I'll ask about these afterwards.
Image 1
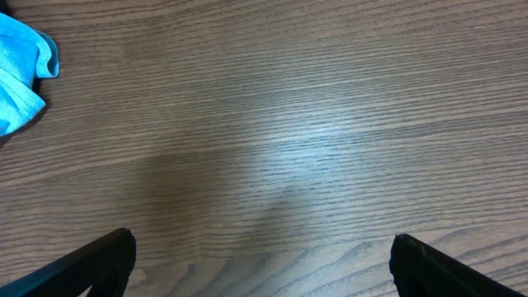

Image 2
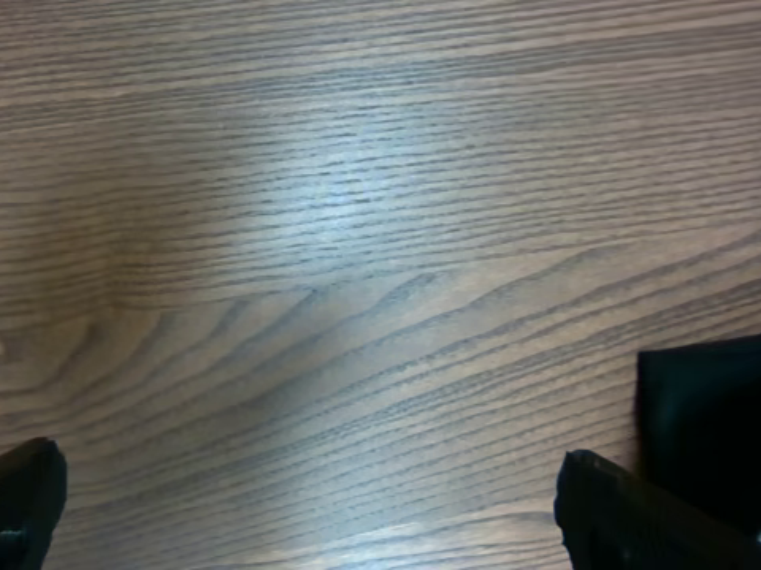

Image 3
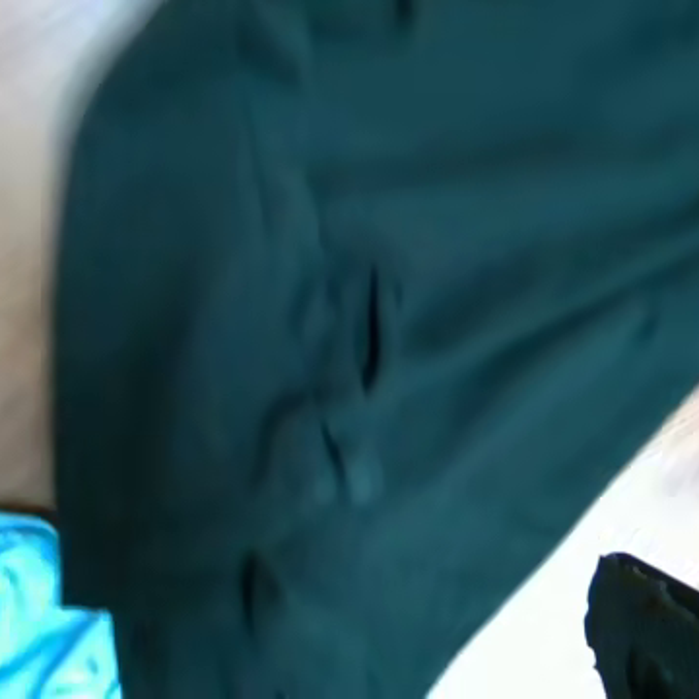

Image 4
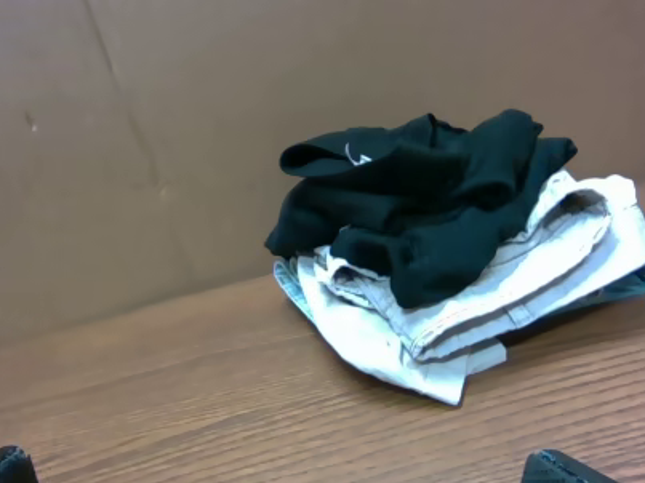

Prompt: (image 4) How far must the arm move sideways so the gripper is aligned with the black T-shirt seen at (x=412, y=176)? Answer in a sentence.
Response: It's 3.8 inches right.

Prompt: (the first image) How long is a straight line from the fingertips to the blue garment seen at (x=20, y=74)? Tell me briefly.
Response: My estimate: 9.0 inches.

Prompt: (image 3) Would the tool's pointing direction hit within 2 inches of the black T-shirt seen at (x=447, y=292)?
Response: no

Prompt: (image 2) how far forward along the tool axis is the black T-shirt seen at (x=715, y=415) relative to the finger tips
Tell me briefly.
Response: 5.2 inches ahead.

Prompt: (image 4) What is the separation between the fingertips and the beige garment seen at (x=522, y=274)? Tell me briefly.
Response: My estimate: 12.5 inches.

